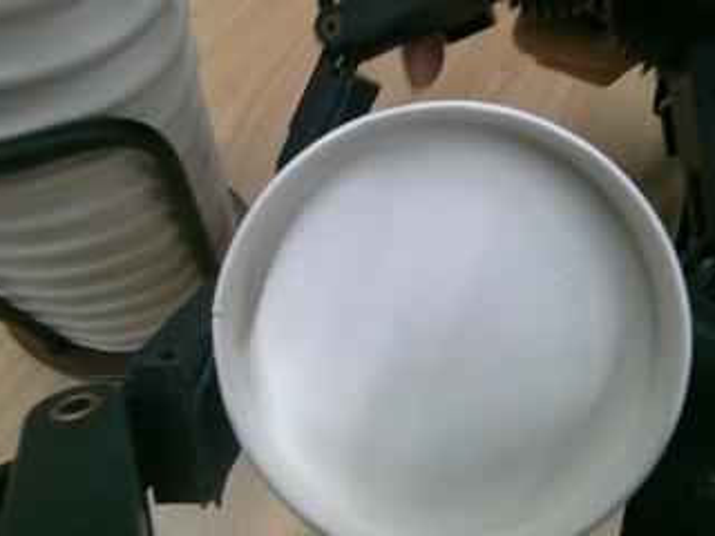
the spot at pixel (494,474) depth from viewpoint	7.0cm
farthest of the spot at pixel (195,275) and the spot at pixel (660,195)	The spot at pixel (660,195)
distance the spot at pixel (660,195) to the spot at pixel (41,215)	30.4cm
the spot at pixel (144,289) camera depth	16.4cm
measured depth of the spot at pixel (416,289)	7.3cm
